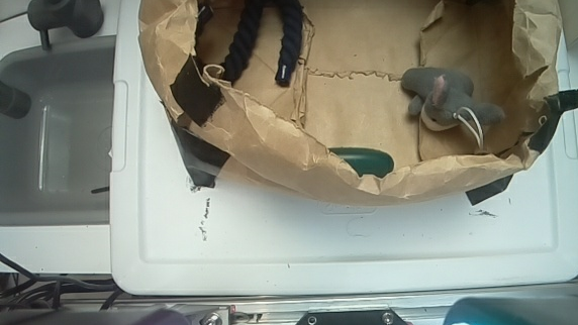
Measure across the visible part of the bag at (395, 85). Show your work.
Physical size ≈ 21.8 cm
Edges: (154, 85), (557, 85)
Size in the image = 557 - 154 = 403 px
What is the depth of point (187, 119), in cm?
17.6
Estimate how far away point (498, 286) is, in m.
0.28
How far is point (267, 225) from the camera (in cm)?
27.9
